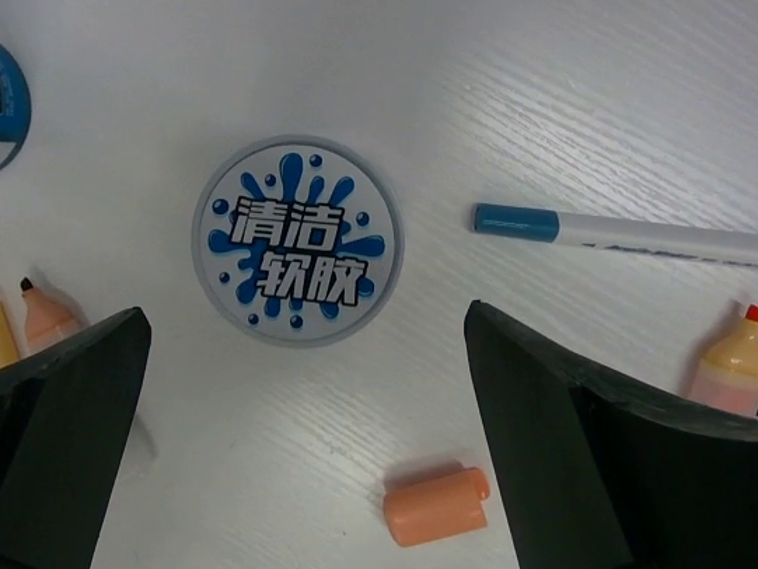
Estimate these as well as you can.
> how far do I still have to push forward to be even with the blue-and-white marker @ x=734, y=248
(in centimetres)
5.5
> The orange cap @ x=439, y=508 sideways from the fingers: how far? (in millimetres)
52 right
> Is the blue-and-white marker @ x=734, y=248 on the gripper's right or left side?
right
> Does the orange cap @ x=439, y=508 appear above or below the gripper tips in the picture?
below
